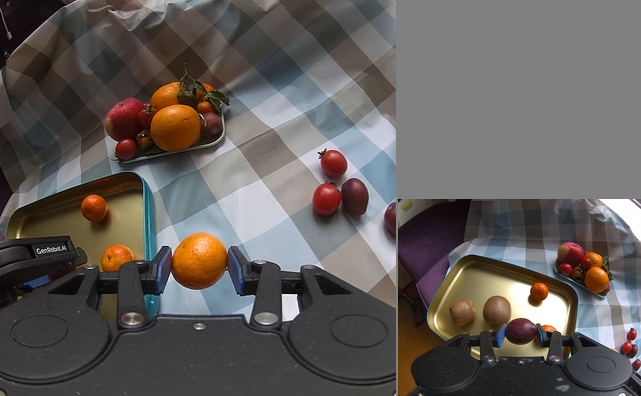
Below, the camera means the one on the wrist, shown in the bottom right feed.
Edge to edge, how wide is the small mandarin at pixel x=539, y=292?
38 mm
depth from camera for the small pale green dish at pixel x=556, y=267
301 mm
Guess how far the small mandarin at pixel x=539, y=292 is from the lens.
228 mm
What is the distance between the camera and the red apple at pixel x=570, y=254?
256 mm
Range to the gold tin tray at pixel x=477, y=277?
265 mm
